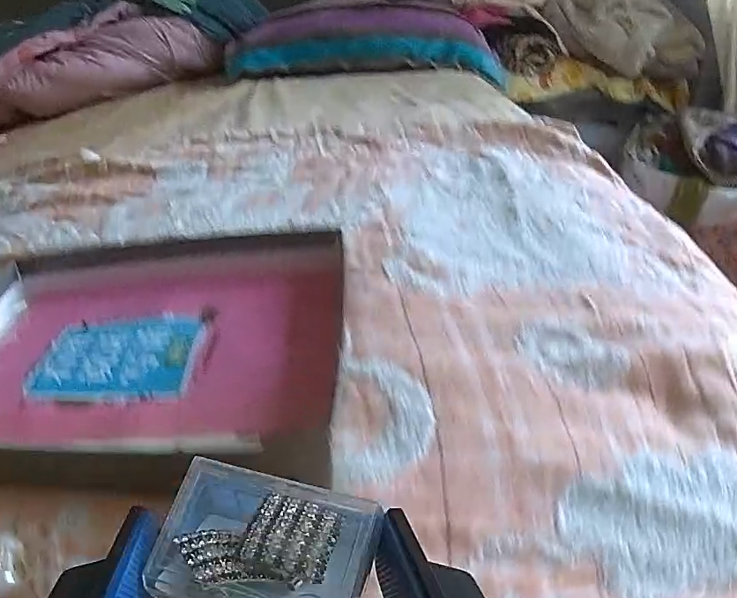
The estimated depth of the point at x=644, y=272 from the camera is 433 millimeters.
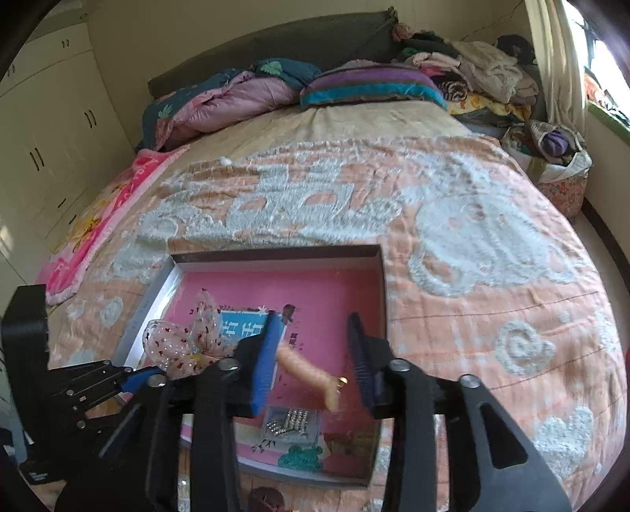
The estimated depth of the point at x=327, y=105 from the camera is 882 millimeters.
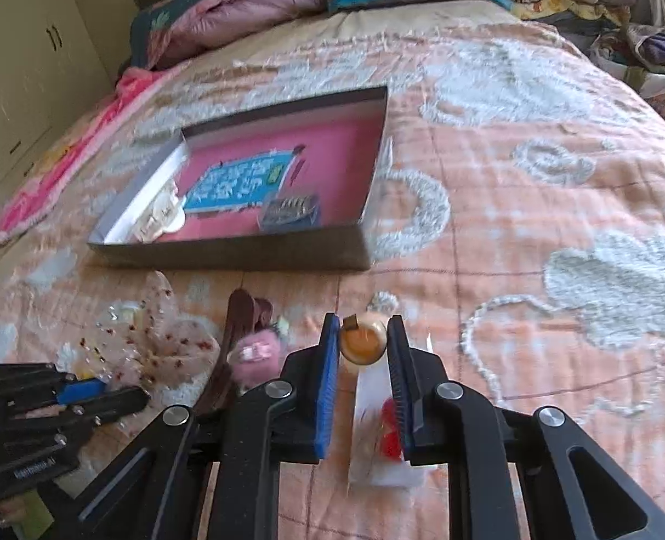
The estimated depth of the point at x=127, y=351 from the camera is 180 millimeters.
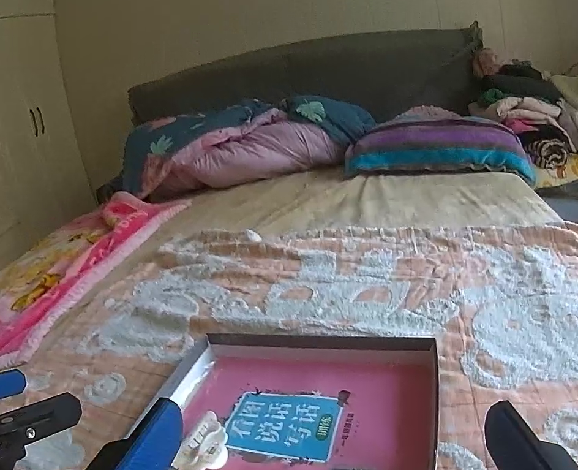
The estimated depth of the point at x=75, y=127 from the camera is 2672 millimeters.
